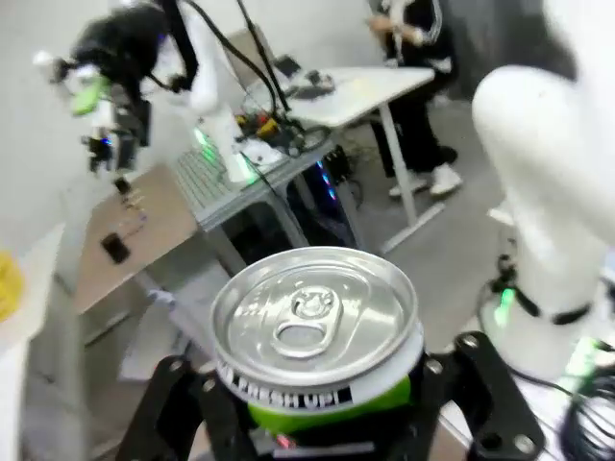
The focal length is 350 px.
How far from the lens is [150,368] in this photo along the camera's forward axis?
163.8cm

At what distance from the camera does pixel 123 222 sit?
58.69 inches

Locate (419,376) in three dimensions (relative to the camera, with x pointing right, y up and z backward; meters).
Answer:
(0.035, -0.044, -0.099)

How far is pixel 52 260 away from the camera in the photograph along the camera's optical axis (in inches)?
54.68

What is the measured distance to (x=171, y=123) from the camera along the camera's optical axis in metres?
2.458

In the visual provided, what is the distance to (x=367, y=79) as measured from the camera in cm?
159.3

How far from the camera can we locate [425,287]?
1497mm

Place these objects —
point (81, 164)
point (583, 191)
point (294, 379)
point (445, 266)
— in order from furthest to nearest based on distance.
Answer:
point (81, 164) → point (445, 266) → point (583, 191) → point (294, 379)

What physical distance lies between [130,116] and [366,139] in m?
2.711

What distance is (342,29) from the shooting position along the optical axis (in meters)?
2.682

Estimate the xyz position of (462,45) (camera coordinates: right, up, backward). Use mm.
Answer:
(1291, 1587, -2405)

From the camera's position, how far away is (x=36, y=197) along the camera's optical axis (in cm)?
210.6

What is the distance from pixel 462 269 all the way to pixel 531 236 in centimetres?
129.7

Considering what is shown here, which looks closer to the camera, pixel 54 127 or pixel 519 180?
pixel 519 180

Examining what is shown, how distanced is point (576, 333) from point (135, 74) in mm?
566

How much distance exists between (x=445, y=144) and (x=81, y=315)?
10.229 ft

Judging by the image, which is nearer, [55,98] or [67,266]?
[55,98]

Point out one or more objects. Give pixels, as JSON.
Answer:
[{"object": "can", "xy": [316, 322]}]
